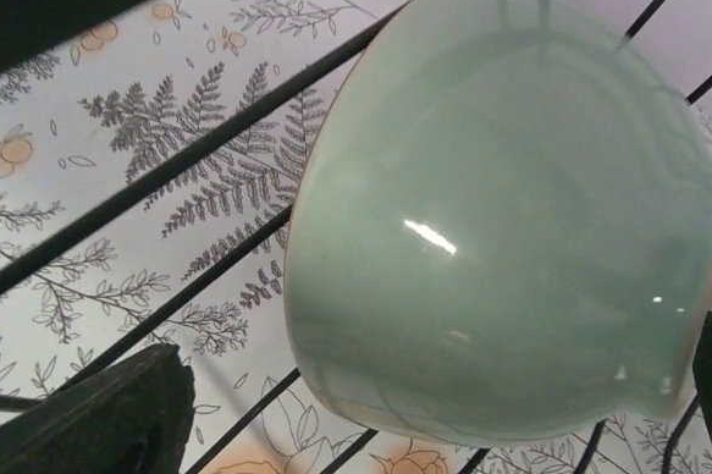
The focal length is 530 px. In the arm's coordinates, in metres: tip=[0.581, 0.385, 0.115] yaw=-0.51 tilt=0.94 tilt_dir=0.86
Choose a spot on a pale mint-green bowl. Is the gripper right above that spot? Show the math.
Pale mint-green bowl: at (509, 219)
Spot straight below the gripper: (441, 372)
Gap right in the image ≈ 0.007 m
Gap up in the image ≈ 0.022 m
Image right, in the arm's axes = (cos(yaw), sin(yaw)) = (cos(-0.51), sin(-0.51)) = (0.873, -0.488)
Image up, in the arm's axes = (-sin(yaw), cos(yaw)) = (0.488, 0.873)
Move = gap right * image right + gap up * image up = 0.007 * (0.873, -0.488) + 0.022 * (0.488, 0.873) = (0.017, 0.016) m
New position = tip + move = (0.581, 0.385) + (0.017, 0.016) = (0.598, 0.401) m
Distance to move = sqrt(0.017^2 + 0.016^2) = 0.023 m
Lined up (within 0.02 m)? 0.023 >= 0.02, so no
